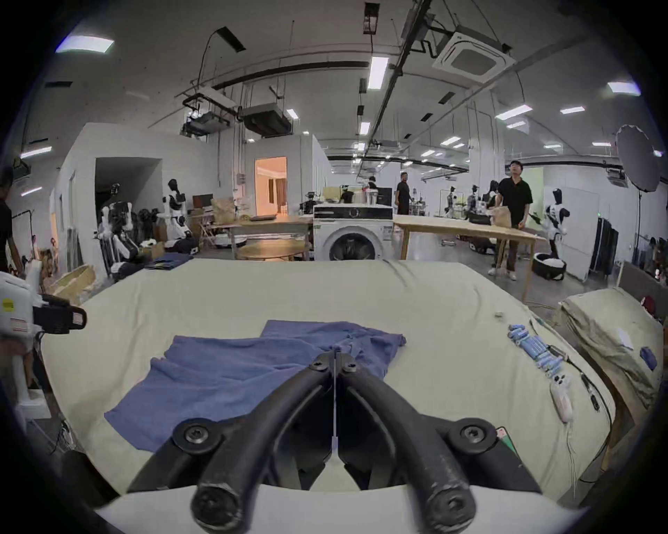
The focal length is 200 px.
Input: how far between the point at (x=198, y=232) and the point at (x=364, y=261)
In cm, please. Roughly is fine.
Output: About 453 centimeters
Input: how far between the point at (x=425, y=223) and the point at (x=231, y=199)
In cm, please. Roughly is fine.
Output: About 165 centimeters
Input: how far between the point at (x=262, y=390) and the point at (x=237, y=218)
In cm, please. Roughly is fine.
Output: About 164 centimeters
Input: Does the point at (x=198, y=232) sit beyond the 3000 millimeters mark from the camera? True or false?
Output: True
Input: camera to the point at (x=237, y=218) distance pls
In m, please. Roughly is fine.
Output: About 1.61 meters
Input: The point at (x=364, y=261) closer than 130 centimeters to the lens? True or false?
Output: True
